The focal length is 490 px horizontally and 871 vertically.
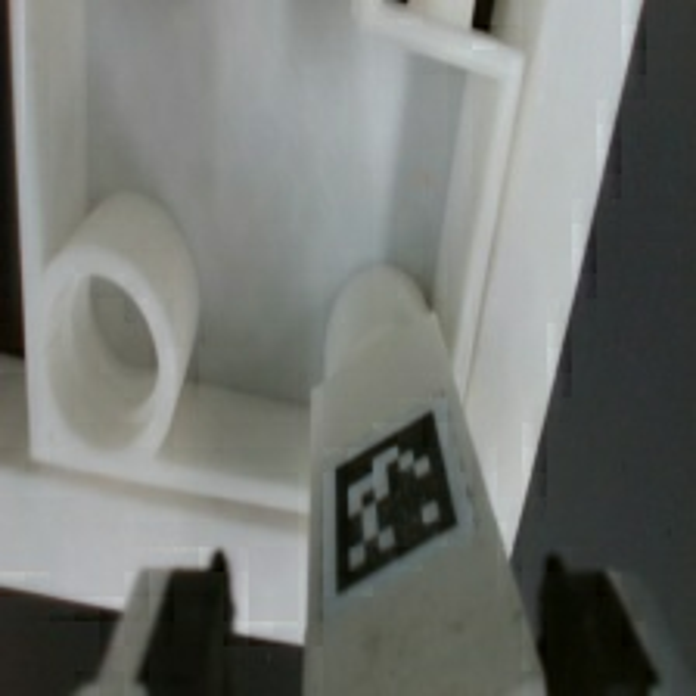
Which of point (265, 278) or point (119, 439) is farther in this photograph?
point (265, 278)

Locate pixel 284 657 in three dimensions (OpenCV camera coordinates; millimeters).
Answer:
(-24, 63, 174)

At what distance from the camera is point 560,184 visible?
0.365ft

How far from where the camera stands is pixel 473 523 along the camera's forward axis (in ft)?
0.261

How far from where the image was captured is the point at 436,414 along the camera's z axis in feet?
0.316

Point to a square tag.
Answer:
(389, 473)

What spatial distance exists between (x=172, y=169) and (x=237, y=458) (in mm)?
46

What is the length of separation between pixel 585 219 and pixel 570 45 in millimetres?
22

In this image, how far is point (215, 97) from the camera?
0.126m

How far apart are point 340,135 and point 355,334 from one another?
31 mm

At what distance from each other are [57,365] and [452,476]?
0.296 ft

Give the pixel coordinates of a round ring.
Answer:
(113, 318)

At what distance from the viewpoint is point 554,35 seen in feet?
0.341

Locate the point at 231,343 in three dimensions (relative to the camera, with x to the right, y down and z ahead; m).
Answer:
(-0.035, 0.000, 0.142)

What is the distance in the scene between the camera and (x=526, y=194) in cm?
11.1

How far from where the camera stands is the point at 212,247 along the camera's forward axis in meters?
0.135

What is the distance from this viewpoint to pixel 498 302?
117mm

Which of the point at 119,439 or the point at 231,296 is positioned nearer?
the point at 119,439

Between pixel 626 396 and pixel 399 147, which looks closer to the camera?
pixel 399 147
